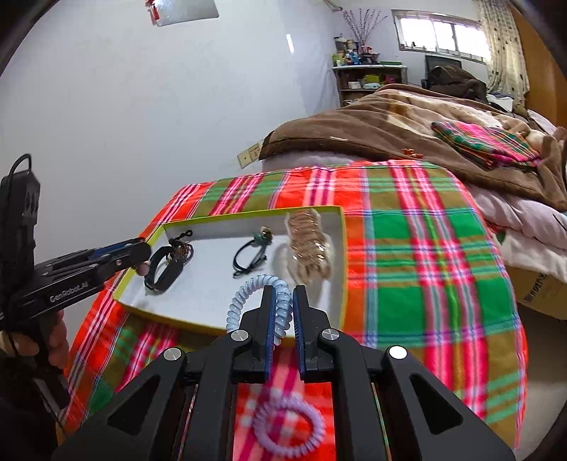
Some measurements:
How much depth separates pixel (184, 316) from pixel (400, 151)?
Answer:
8.7 in.
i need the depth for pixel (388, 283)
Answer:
7.3 in.
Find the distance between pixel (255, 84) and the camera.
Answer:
42.1 in.
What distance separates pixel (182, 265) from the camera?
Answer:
10.4 in.
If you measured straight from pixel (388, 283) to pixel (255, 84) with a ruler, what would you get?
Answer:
52.8 in.
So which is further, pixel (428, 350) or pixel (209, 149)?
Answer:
Pixel (209, 149).
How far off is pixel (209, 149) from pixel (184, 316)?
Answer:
38.8 in.
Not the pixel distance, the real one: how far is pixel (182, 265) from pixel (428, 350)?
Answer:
11.4 in.
